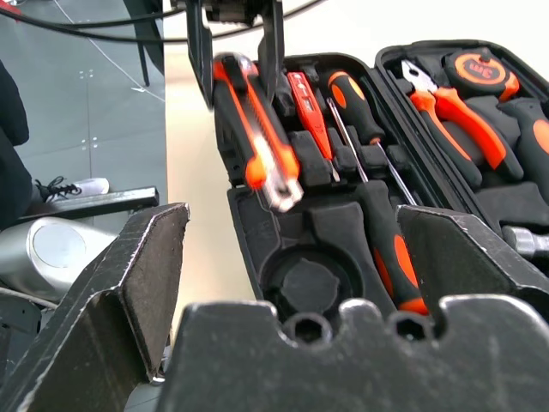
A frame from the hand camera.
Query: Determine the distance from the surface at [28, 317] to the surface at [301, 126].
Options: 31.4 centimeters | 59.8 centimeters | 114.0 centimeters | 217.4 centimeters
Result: 31.4 centimeters
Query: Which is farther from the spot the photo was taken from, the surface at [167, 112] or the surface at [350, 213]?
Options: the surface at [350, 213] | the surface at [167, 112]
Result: the surface at [167, 112]
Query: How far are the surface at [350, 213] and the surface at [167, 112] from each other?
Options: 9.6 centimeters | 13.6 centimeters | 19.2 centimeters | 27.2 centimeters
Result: 19.2 centimeters
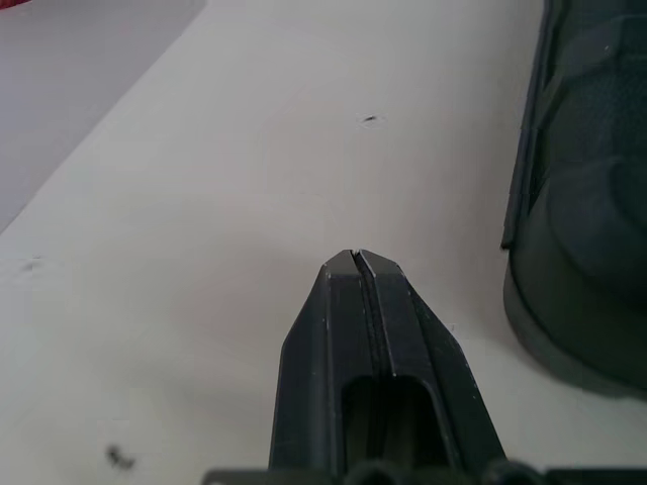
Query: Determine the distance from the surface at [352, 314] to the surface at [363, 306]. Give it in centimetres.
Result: 0.3 centimeters
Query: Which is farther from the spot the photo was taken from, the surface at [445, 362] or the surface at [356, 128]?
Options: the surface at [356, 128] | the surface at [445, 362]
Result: the surface at [356, 128]
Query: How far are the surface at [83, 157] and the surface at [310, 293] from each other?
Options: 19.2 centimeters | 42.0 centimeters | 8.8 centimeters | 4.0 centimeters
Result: 19.2 centimeters
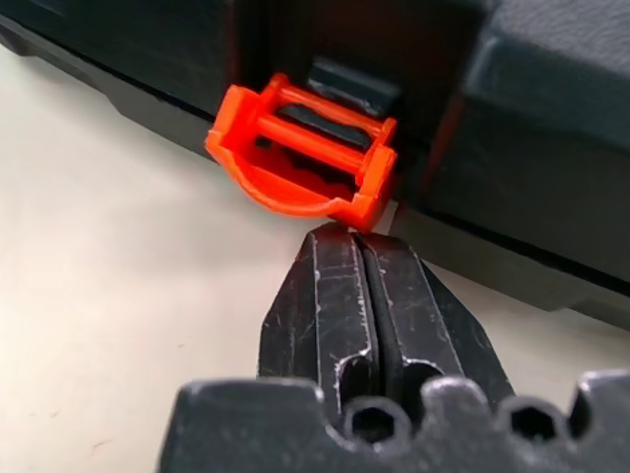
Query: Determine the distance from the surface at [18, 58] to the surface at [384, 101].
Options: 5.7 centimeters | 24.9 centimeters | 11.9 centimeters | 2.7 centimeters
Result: 11.9 centimeters
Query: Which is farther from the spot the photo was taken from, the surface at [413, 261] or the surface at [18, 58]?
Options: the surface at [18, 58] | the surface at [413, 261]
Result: the surface at [18, 58]
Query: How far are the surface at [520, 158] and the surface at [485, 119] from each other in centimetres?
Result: 0.8 centimeters
